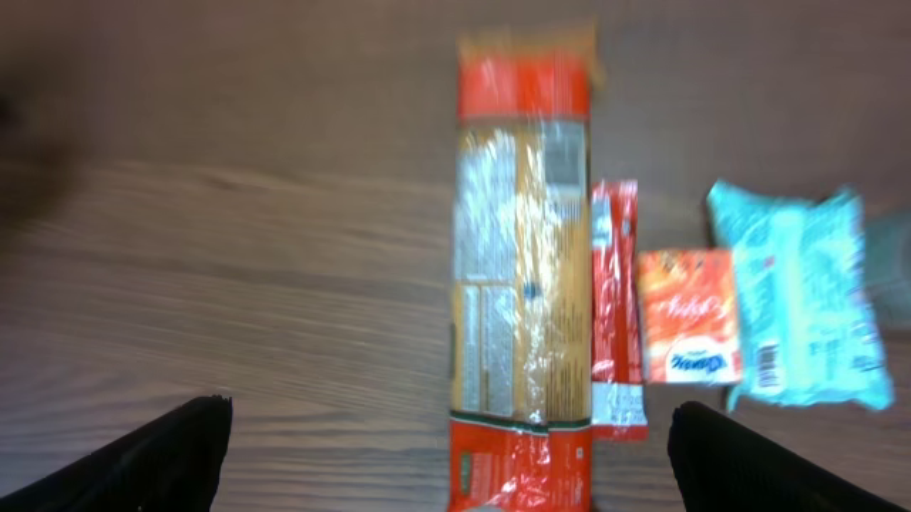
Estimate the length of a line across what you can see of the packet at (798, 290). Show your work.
Physical size ≈ 11.6 cm
Opposite edges: (790, 200), (810, 403)
Size in the image = sqrt((810 - 790)^2 + (403 - 200)^2) = 204 px
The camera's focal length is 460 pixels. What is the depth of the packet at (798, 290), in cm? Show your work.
Depth = focal length * physical size / size in the image = 460 * 11.6 / 204 = 26.2 cm
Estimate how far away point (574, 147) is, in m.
0.284
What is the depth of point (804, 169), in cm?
28.1
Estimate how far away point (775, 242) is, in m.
0.257
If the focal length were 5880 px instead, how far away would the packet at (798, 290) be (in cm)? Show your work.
Depth = focal length * physical size / size in the image = 5880 * 11.6 / 204 = 334.4 cm
